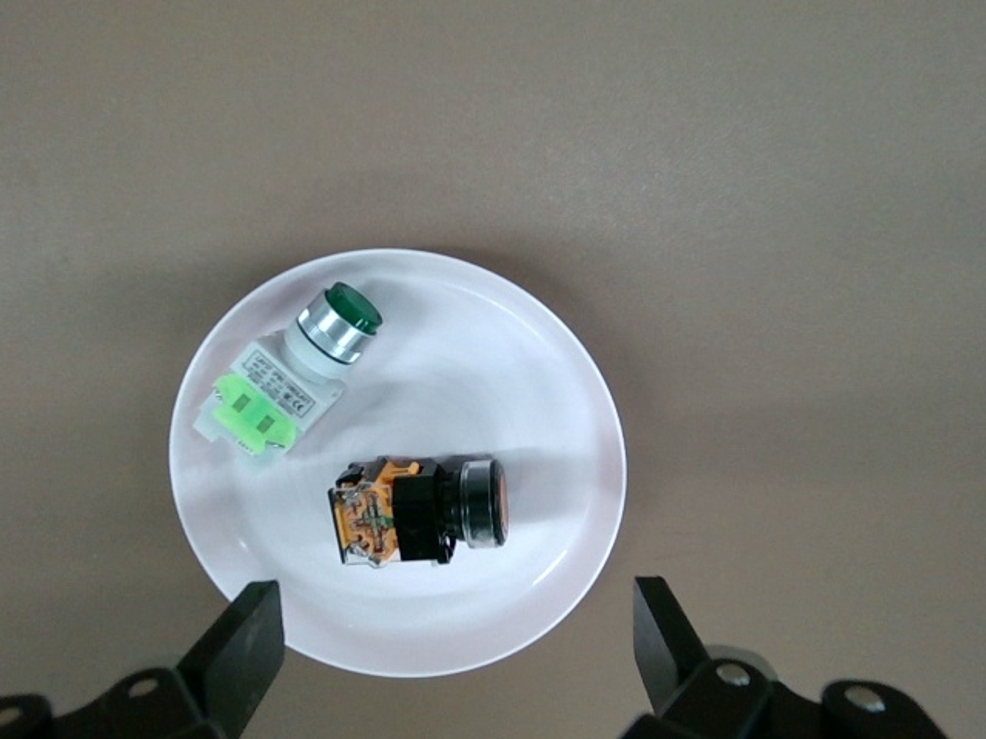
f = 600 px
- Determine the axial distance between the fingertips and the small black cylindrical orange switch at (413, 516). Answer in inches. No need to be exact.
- 3 in
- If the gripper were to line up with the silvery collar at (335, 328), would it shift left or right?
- left
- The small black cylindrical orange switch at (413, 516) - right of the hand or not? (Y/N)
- N
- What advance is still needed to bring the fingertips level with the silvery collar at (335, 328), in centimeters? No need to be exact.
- 7 cm
